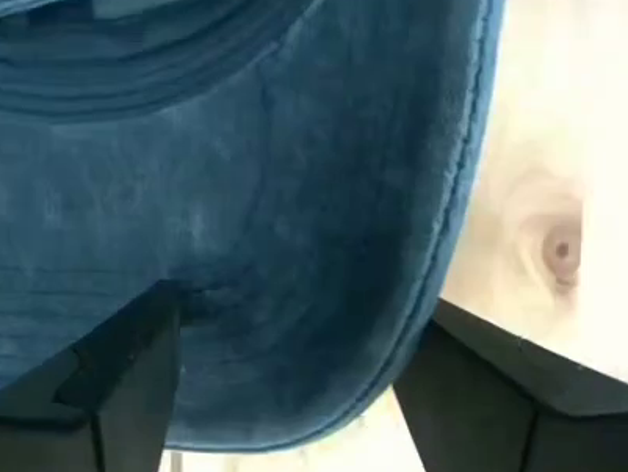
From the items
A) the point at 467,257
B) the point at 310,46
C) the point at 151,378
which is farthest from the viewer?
the point at 467,257

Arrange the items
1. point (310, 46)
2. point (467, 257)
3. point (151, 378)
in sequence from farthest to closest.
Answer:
point (467, 257) > point (310, 46) > point (151, 378)

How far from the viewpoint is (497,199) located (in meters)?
0.119

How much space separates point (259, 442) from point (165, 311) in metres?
0.033

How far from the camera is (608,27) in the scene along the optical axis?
119mm

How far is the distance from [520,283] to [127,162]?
8.9cm

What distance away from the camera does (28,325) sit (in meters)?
0.104

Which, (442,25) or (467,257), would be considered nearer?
(442,25)

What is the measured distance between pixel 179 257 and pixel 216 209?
0.51 inches

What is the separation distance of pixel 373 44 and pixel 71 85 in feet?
0.210

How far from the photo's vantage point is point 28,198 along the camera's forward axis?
10.4 centimetres

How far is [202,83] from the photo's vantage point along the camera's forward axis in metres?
0.103

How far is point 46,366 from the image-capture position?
0.063 metres

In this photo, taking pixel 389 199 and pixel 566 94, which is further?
pixel 566 94

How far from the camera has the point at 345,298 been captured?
0.095m

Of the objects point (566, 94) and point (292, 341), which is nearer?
point (292, 341)

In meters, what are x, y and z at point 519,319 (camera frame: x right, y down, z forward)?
(0.044, 0.018, 0.119)

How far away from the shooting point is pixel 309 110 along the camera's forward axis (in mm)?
97

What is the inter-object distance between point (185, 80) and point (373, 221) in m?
0.049

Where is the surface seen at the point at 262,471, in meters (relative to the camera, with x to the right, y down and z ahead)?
(-0.012, 0.053, 0.117)

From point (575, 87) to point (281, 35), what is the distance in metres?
0.067

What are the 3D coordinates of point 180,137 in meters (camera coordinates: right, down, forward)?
(-0.028, -0.021, 0.104)

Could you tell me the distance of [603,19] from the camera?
11.9 cm
